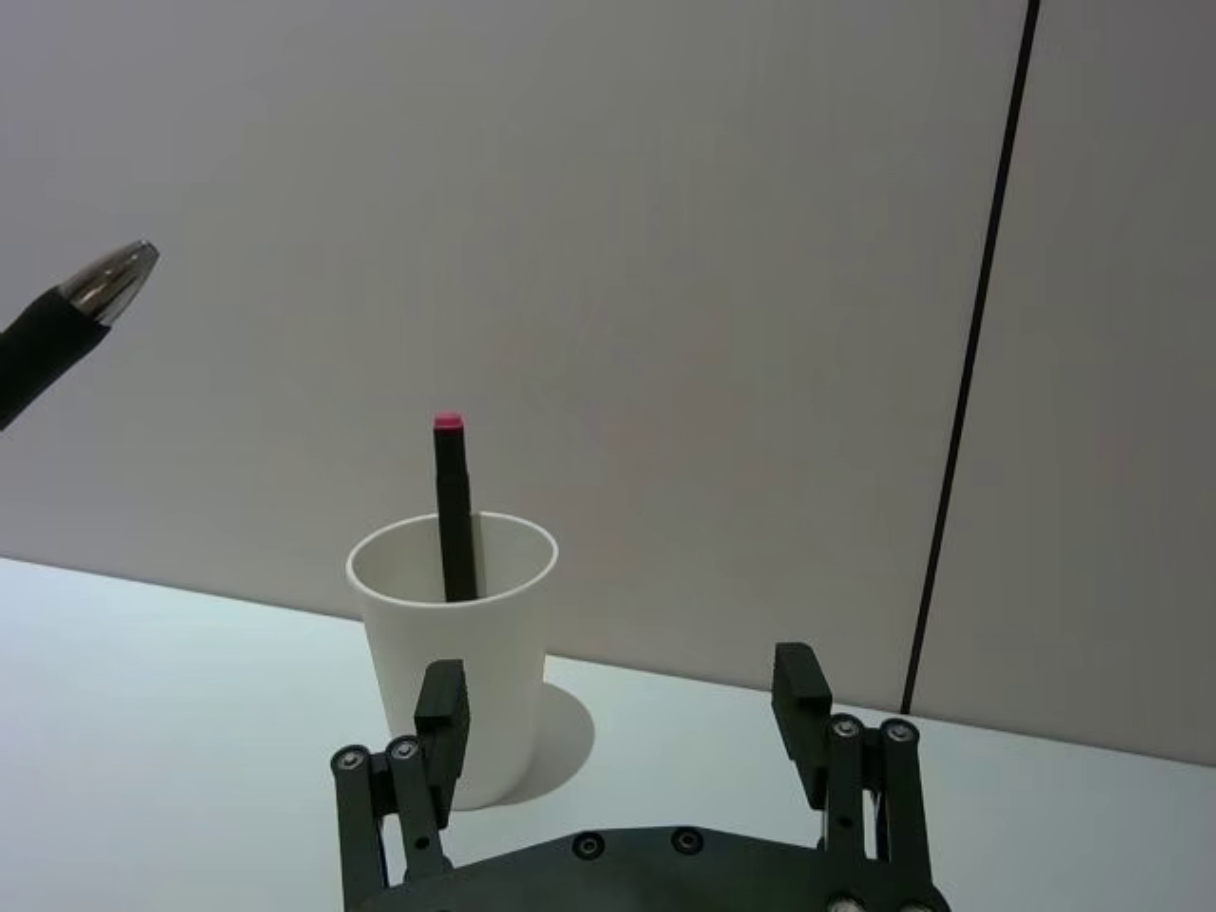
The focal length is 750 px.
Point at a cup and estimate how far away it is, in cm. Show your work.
Position in the image: (415, 627)
Endpoints: (370, 648), (542, 668)
Apparent size = sqrt((542 - 370)**2 + (668 - 648)**2) = 173 px
Physical size ~ 7.2 cm
Depth = focal length * physical size / apparent size = 750 * 7.2 / 173 = 31.2 cm
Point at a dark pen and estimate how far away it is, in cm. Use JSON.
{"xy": [61, 327], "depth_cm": 13.1}
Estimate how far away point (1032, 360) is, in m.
0.320
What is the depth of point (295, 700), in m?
0.402
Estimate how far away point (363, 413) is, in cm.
42.6
